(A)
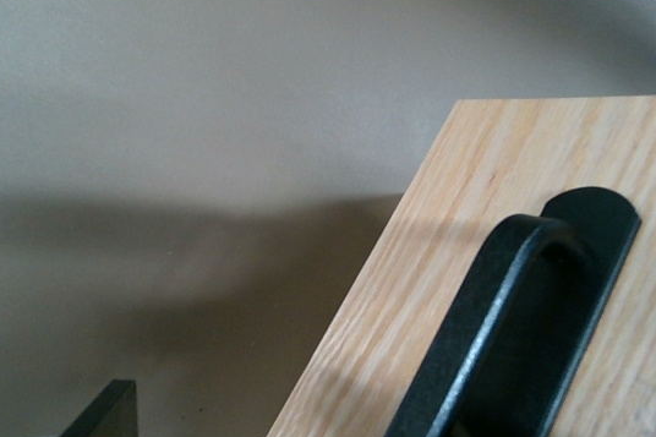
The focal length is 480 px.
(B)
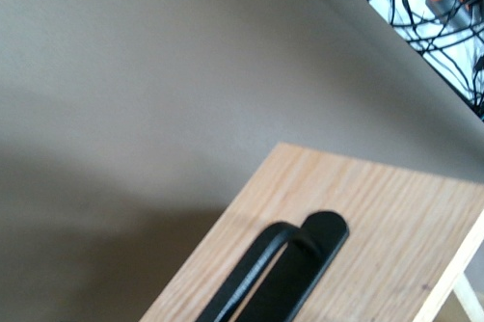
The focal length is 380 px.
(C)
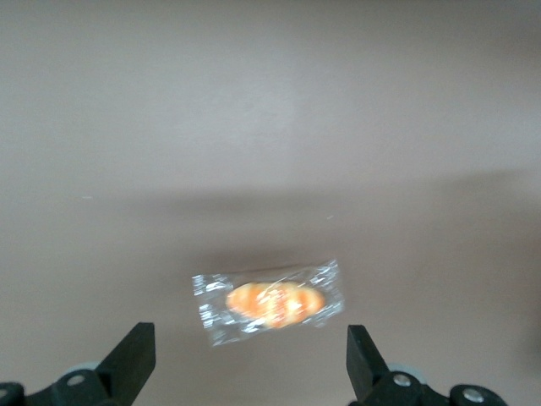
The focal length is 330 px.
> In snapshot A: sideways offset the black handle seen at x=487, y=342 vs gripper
5.9 centimetres to the right
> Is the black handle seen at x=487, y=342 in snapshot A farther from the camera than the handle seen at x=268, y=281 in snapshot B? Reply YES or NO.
NO
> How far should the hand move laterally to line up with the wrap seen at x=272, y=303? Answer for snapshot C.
1.3 centimetres to the right
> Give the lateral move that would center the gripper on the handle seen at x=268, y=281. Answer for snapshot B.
3.9 centimetres to the right
